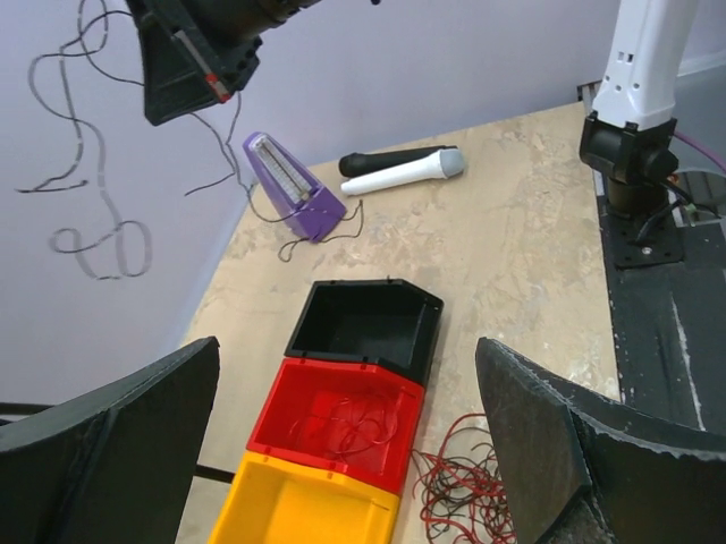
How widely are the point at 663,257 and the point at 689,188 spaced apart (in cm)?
11.6

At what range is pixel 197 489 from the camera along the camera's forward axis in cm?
60.3

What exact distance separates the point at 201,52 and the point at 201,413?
0.242m

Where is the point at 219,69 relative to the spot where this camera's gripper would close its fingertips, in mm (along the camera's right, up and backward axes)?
(-89, 158, -136)

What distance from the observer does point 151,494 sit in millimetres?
100

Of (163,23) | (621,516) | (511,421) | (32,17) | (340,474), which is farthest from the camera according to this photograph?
(32,17)

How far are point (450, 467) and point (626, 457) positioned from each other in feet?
1.494

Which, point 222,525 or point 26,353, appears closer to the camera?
point 222,525

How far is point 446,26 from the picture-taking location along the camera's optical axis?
0.712 m

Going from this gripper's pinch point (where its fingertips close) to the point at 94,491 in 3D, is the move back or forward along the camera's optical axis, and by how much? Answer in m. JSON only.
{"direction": "back", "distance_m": 0.069}

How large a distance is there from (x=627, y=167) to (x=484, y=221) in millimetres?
230

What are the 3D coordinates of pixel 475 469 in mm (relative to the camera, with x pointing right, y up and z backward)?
(111, -204, -463)

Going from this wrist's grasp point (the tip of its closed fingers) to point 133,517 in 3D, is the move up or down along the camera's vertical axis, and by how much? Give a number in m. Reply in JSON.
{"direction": "down", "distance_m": 0.027}

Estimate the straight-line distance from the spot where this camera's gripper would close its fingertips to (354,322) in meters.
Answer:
0.508

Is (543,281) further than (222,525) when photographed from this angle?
Yes

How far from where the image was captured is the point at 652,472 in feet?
0.190

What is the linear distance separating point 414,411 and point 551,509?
43.0cm

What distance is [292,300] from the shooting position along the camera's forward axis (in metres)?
0.750

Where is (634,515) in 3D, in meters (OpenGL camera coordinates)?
(0.038, -0.034, -0.062)

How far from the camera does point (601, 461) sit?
0.070 metres

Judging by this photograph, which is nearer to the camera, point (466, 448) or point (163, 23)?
point (163, 23)

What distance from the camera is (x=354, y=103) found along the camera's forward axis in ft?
2.842

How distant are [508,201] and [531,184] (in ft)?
0.144

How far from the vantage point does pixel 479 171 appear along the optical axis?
741mm

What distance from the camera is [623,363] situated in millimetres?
465

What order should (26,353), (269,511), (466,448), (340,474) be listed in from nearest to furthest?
(340,474)
(466,448)
(269,511)
(26,353)

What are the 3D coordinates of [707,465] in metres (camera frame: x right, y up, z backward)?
(0.038, -0.021, -0.049)
